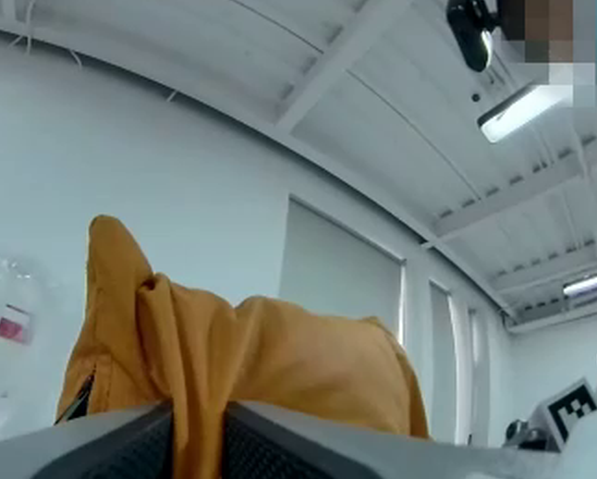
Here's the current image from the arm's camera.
Guess how far the surface at (304, 111) is from the lens. (in feet) Round it.
Answer:
6 feet
Where along the depth axis is the surface at (268, 270), counting from the camera (feet)? Round it.
Answer:
5 feet
What is the Euclidean distance between the surface at (304, 111) and the surface at (54, 135) (feet)? Round it.
Answer:
5 feet
Give me the depth of the surface at (37, 34). (in feet) Round it.
Answer:
3 feet
